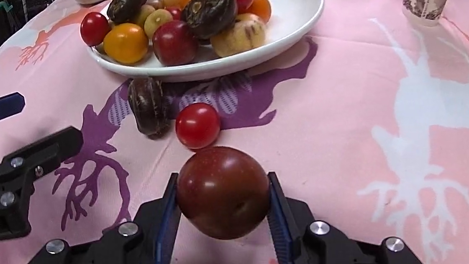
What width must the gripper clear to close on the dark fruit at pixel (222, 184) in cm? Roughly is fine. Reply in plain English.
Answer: The span of the dark fruit at pixel (222, 184) from edge to edge is 4 centimetres.
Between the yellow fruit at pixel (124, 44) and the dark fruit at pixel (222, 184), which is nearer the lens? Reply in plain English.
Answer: For the dark fruit at pixel (222, 184) versus the yellow fruit at pixel (124, 44), closer to the camera is the dark fruit.
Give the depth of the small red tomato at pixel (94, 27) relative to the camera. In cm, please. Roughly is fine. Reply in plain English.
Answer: The depth at the small red tomato at pixel (94, 27) is 20 centimetres.
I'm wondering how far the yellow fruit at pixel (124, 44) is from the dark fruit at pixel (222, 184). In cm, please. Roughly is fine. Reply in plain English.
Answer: The distance of the dark fruit at pixel (222, 184) from the yellow fruit at pixel (124, 44) is about 17 centimetres.
